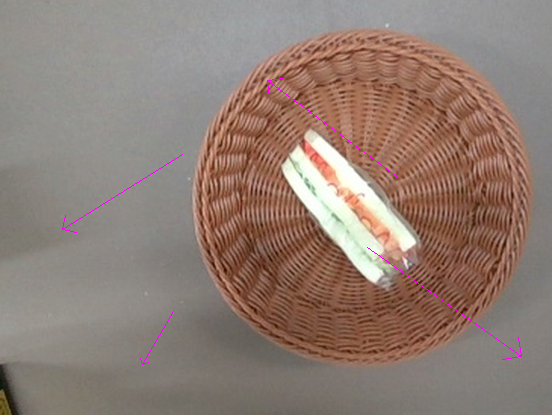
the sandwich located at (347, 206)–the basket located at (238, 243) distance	127 mm
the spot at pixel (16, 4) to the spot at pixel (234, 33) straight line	196 mm
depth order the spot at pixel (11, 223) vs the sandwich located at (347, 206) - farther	The spot at pixel (11, 223)
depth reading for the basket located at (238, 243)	554 mm
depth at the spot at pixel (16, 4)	562 mm
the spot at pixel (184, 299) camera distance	595 mm
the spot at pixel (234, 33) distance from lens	548 mm
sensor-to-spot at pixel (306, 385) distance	600 mm
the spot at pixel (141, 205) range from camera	582 mm
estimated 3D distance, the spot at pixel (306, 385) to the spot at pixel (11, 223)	336 mm
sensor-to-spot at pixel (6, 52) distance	570 mm
